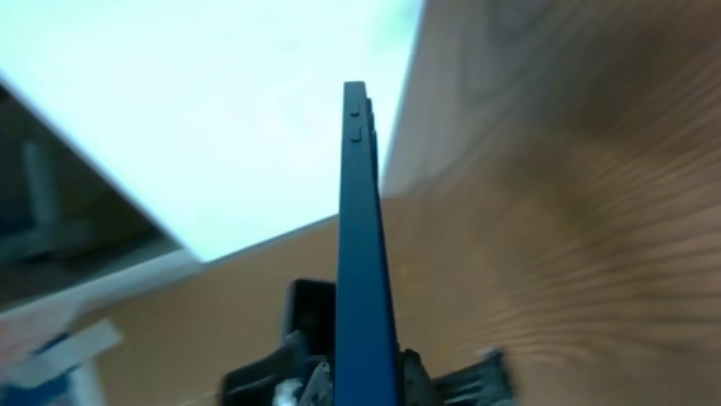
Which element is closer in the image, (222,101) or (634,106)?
(634,106)

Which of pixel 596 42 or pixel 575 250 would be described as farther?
pixel 575 250

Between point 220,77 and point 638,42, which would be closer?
point 638,42

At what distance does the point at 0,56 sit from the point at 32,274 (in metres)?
0.612

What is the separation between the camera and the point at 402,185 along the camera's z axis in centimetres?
72.6

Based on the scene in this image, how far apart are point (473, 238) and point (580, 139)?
9.29 inches

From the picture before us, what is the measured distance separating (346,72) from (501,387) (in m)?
0.414

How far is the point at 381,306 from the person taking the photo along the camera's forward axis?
86 mm

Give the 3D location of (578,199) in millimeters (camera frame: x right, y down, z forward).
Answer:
(150, -2, 338)

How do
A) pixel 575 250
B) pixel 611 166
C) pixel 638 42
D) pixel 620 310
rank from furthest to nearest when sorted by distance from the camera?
pixel 575 250 → pixel 620 310 → pixel 611 166 → pixel 638 42

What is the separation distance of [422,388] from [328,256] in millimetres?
838

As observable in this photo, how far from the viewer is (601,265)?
33.8 cm

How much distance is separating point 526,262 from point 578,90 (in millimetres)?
186

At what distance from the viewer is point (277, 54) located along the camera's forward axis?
18.09 inches

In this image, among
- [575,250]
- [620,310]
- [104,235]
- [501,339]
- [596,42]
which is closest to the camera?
[596,42]

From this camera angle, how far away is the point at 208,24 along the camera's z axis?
0.395 meters

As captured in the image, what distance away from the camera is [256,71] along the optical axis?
0.471 metres

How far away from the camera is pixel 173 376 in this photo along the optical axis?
78.3 cm

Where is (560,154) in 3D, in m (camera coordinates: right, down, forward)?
(0.139, -0.034, 0.342)

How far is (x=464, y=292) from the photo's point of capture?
0.623m

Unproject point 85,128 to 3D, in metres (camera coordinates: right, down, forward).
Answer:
(-0.258, -0.070, 0.456)

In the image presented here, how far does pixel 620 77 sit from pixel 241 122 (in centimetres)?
38.4

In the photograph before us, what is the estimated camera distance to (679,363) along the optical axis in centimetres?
29.5
